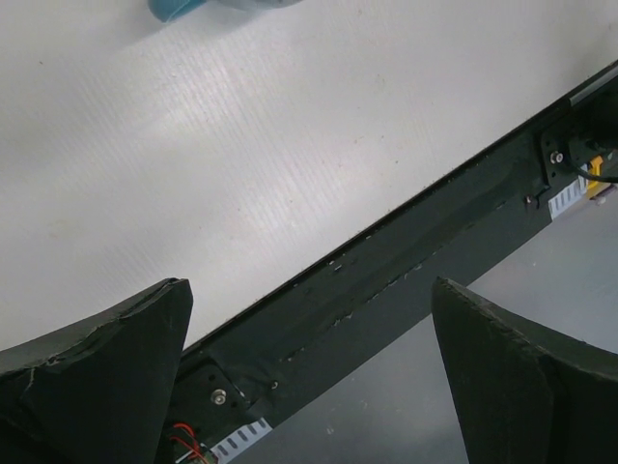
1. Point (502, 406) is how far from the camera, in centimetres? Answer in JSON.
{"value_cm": 9.2}
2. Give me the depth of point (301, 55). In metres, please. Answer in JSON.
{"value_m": 0.334}
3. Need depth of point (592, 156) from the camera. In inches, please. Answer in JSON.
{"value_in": 19.4}
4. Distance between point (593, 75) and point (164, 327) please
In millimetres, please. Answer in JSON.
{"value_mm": 542}
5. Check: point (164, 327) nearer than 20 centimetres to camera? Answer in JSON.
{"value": true}
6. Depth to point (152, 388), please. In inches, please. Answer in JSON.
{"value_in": 4.6}
